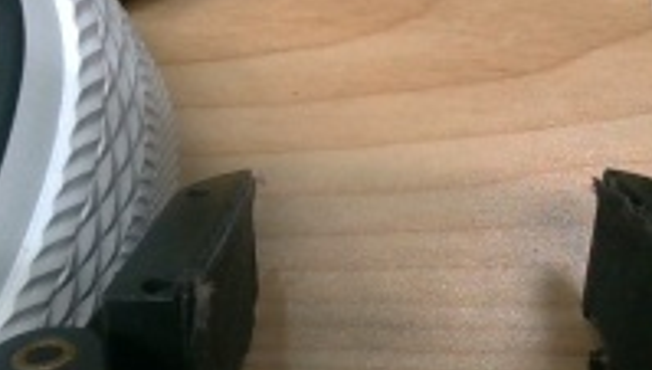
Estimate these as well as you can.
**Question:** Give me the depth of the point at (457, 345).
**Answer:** 4.1 inches

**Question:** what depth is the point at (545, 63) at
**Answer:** 5.2 inches

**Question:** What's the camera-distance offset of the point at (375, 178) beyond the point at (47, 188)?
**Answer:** 1.6 inches

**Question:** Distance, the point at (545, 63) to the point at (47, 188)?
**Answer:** 3.6 inches

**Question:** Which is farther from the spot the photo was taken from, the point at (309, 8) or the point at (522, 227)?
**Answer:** the point at (309, 8)

